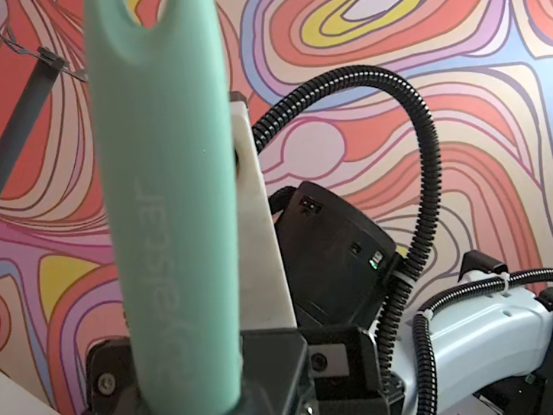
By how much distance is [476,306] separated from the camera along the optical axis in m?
0.436

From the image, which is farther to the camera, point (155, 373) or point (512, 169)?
point (512, 169)

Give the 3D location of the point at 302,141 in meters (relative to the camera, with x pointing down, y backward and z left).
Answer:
(-0.096, -0.778, -0.034)

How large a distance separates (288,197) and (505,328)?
0.234 m

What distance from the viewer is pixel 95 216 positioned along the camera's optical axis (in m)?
0.776

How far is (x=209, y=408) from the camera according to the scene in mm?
87

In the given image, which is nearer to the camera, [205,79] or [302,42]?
[205,79]

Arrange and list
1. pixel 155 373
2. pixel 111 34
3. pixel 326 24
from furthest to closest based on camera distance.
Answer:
pixel 326 24, pixel 155 373, pixel 111 34

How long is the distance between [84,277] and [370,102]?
1.644 ft

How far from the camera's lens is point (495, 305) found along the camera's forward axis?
0.440m

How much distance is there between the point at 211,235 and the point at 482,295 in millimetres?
416

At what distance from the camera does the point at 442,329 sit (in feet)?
1.299

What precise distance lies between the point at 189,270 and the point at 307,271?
18.8 centimetres

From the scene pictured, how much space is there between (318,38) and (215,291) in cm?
74.2

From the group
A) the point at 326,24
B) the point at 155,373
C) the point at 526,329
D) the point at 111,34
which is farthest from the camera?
the point at 326,24

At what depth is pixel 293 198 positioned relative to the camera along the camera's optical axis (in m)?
0.269

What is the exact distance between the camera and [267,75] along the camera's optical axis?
774mm

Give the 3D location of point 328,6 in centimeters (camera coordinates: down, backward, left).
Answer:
(-28.6, -76.9, -7.5)

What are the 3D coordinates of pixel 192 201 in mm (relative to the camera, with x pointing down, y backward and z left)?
(-1, -70, 12)

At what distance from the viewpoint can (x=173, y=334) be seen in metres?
0.079

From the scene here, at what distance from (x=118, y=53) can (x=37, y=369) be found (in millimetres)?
848

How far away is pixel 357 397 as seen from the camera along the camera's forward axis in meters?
0.195
